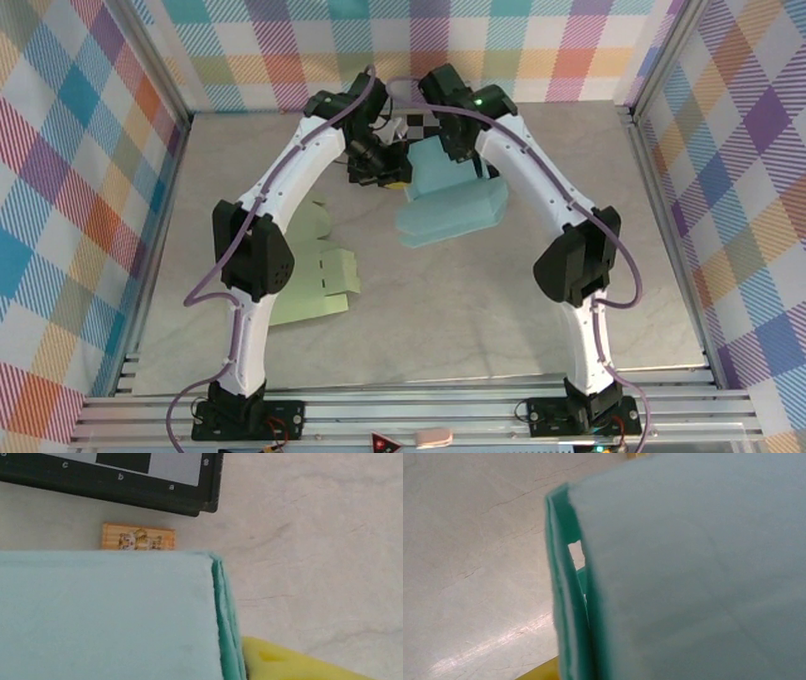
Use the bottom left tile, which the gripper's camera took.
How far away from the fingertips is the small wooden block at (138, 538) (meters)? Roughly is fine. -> 0.21
